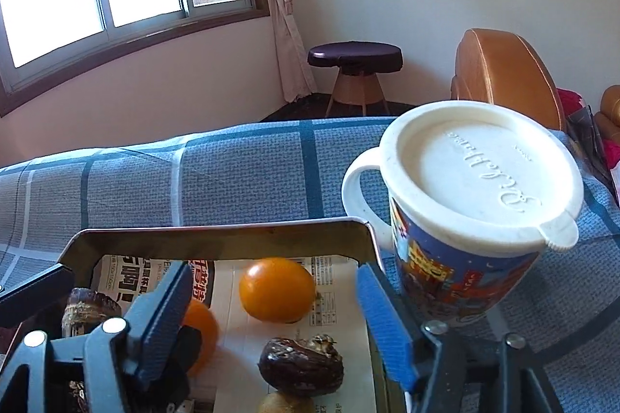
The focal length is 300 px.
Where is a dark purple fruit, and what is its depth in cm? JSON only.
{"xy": [298, 367], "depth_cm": 10.8}
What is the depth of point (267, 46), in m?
2.001
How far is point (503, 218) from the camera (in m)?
0.083
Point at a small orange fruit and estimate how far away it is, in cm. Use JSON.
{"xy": [276, 288], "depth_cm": 14.6}
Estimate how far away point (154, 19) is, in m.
1.302
